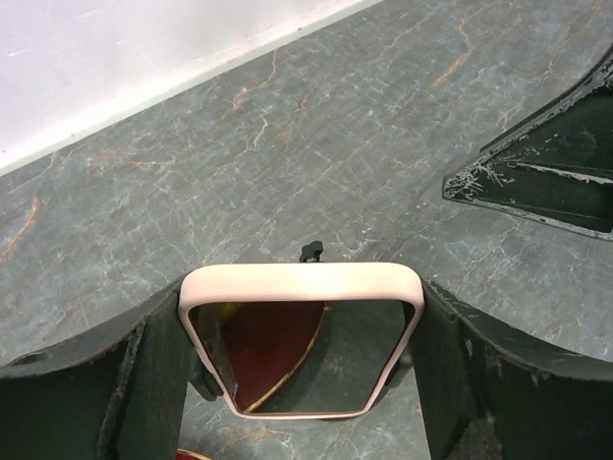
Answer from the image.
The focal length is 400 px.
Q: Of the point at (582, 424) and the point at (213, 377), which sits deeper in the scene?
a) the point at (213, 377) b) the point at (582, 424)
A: a
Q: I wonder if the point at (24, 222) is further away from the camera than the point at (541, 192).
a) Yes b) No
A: a
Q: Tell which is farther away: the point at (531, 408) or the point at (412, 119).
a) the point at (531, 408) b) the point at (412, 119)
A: b
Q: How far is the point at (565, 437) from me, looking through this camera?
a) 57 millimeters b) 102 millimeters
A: a
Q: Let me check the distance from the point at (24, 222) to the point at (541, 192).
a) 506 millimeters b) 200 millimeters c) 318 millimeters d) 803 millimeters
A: a
